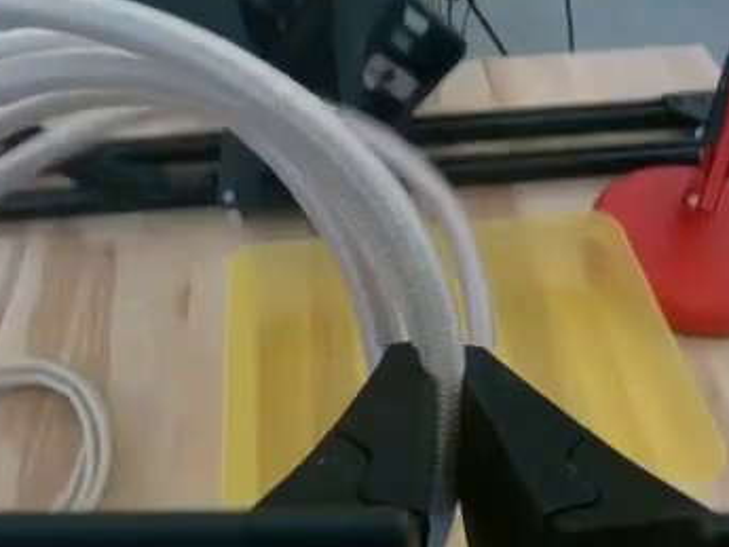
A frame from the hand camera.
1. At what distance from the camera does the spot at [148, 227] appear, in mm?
I'd say 557 mm.
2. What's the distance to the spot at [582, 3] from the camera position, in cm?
The spot at [582, 3] sits about 253.8 cm away.
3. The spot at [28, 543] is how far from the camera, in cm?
Close to 3.6 cm.
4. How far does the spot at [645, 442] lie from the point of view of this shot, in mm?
It's about 403 mm away.
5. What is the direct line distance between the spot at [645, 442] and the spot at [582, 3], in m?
Close to 2.495 m.
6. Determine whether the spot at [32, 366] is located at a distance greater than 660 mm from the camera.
no
